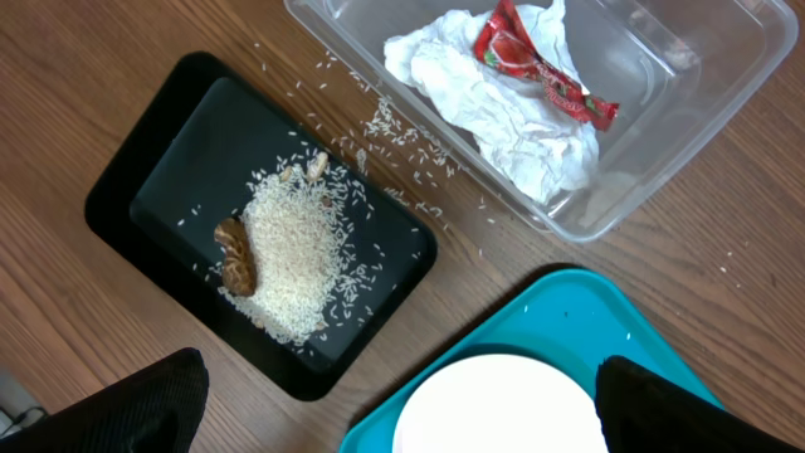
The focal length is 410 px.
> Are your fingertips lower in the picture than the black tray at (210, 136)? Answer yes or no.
Yes.
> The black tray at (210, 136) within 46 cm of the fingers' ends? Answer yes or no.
Yes.
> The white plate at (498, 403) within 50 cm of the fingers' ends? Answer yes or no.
Yes.
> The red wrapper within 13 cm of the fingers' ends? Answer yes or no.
No.
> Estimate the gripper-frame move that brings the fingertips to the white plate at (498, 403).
Right: 8.3 cm / down: 22.6 cm / forward: 18.6 cm.
